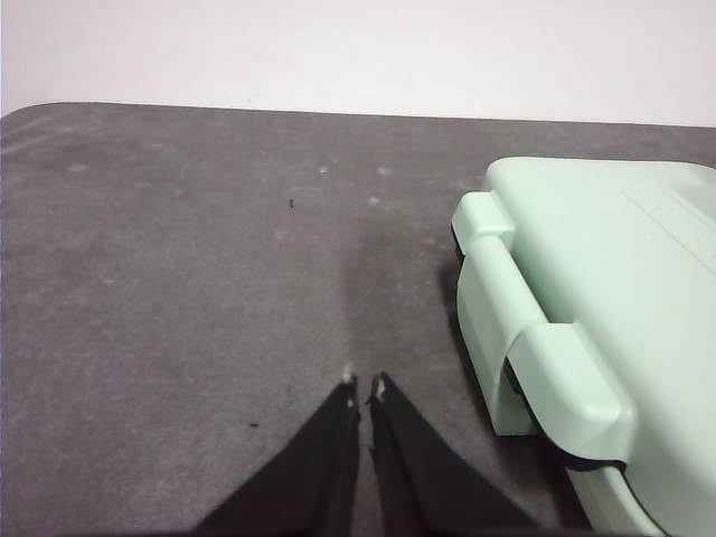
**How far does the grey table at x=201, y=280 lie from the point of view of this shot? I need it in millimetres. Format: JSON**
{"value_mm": 345}

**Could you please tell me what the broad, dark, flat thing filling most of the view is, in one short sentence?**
It is a tabletop.

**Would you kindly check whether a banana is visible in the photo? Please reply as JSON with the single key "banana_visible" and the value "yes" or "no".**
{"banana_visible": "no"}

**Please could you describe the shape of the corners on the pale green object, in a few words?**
Smooth and rounded

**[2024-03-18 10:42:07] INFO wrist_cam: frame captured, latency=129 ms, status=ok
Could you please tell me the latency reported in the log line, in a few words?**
129 ms

